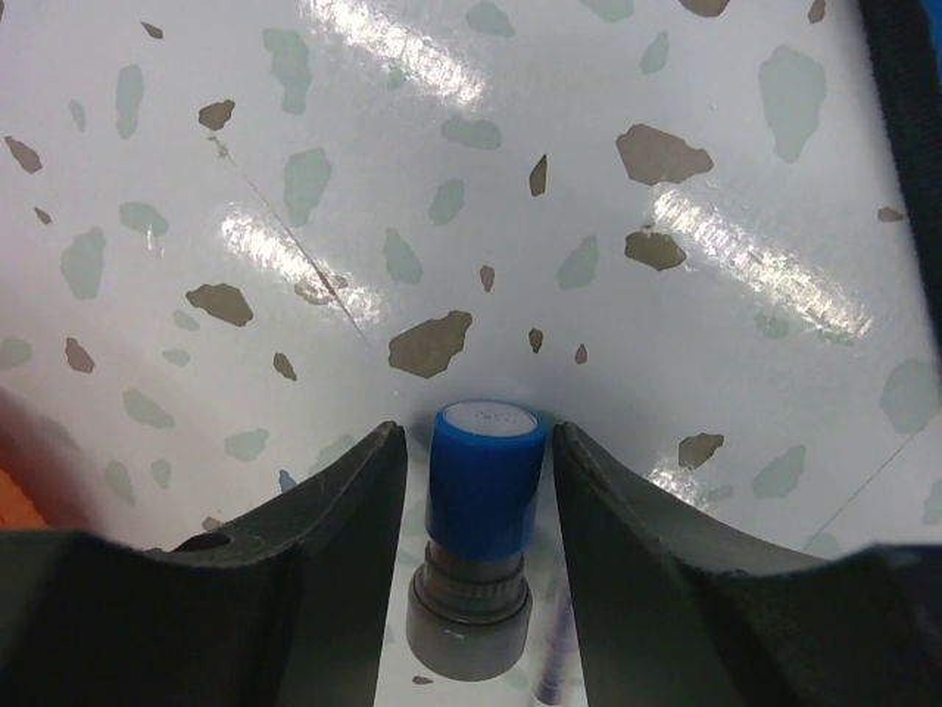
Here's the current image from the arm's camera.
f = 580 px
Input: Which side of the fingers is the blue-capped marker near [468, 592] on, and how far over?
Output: Left 0.002m
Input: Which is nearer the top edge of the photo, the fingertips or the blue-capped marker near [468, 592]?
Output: The fingertips
